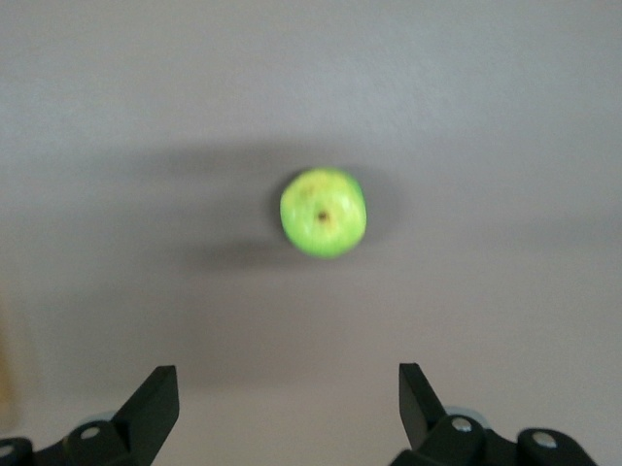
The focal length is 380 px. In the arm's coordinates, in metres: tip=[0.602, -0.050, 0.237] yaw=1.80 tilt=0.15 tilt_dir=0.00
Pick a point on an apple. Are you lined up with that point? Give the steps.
Apple: at (323, 213)
Spot straight below the gripper: (306, 249)
Offset right in the picture: about 0.016 m
Offset up in the picture: about 0.033 m
Picture right, in the arm's axes = (cos(yaw), sin(yaw)) = (cos(1.80), sin(1.80)) = (-0.227, 0.974)
Picture up, in the arm's axes = (-sin(yaw), cos(yaw)) = (-0.974, -0.227)
Move = offset right * picture right + offset up * picture up = 0.016 * (-0.227, 0.974) + 0.033 * (-0.974, -0.227) = (-0.036, 0.008) m
New position = tip + move = (0.602, -0.050) + (-0.036, 0.008) = (0.566, -0.042) m
Length of the move = sqrt((-0.036)^2 + 0.008^2) = 0.037 m
Lined up (within 0.02 m)? 0.037 >= 0.02, so no
